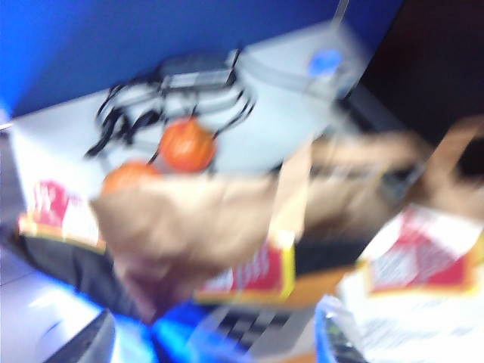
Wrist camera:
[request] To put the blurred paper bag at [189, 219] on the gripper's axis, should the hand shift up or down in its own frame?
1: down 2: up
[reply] 1
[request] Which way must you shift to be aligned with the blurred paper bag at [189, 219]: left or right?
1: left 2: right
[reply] 1
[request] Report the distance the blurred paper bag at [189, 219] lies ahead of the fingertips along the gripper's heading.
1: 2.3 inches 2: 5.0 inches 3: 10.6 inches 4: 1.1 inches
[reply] 2
